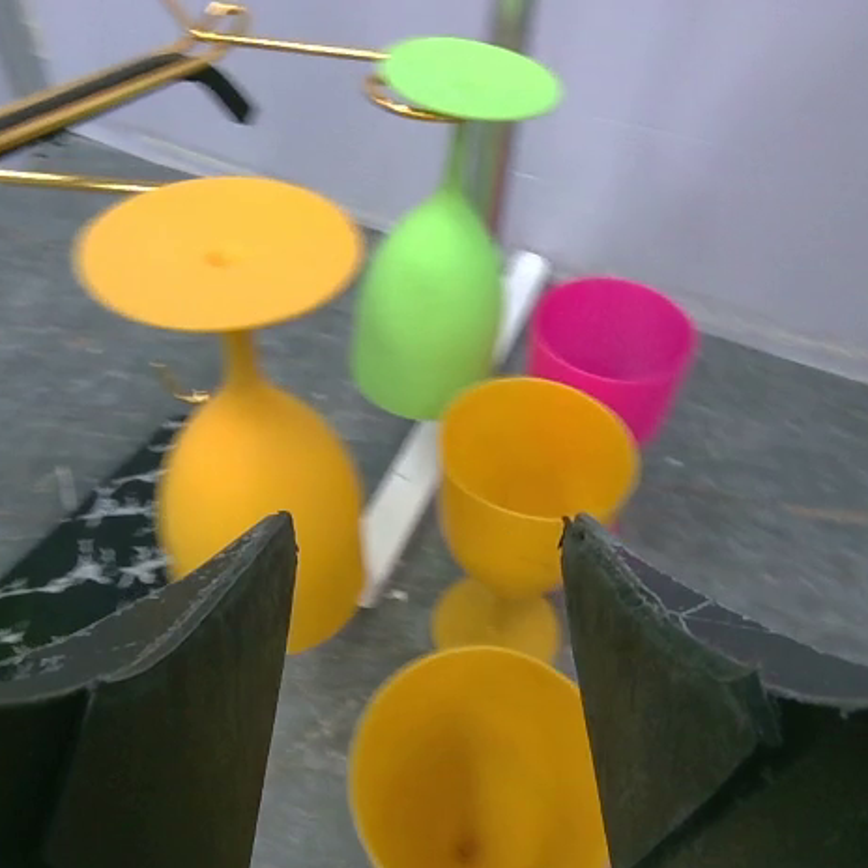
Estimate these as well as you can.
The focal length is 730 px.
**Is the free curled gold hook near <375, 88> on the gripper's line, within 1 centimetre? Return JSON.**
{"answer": false}

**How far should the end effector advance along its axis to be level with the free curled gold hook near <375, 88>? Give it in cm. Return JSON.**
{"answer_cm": 22.2}

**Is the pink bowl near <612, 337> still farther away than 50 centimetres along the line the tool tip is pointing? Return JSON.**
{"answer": false}

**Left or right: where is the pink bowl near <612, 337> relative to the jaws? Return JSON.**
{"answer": "right"}

